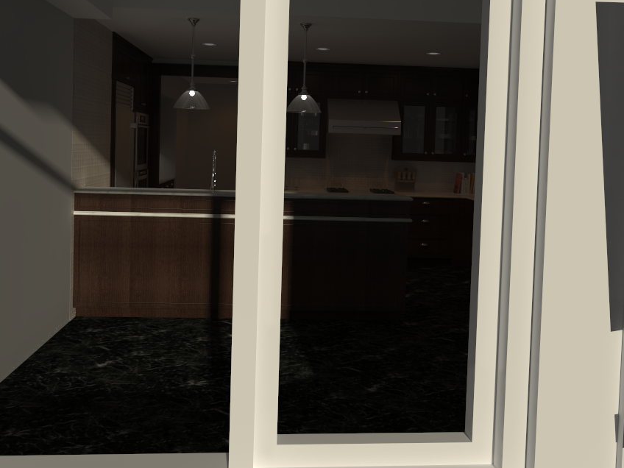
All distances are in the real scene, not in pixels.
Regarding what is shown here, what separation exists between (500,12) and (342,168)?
7118mm

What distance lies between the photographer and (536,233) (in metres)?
1.75

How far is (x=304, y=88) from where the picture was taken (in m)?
5.65

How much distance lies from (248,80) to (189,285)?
13.6 ft

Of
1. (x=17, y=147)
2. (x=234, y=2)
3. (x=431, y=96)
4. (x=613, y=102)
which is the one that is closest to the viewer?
(x=613, y=102)

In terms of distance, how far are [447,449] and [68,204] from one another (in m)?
4.21

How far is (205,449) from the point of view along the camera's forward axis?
11.0 feet

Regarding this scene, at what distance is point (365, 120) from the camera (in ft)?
26.8

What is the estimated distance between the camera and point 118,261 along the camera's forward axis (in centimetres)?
553

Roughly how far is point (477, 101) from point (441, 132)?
24.7 inches

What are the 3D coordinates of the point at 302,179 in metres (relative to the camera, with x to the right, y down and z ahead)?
(-0.14, -0.75, 8.82)

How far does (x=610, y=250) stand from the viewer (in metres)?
1.72

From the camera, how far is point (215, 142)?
12159 millimetres

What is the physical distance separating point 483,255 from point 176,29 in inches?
200

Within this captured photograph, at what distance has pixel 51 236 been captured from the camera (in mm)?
4910

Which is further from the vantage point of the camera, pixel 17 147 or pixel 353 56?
pixel 353 56

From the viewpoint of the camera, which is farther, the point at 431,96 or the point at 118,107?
the point at 431,96

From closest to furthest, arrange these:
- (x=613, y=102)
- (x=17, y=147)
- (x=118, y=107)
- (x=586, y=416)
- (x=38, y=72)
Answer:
(x=613, y=102), (x=586, y=416), (x=17, y=147), (x=38, y=72), (x=118, y=107)

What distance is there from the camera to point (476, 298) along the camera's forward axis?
6.03 feet

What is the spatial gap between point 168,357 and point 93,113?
8.08 feet

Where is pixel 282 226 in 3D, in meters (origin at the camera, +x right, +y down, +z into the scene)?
(-0.08, -0.02, 1.75)

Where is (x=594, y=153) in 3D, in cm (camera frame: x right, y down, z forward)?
(74, -21, 168)

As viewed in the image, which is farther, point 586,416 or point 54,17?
point 54,17
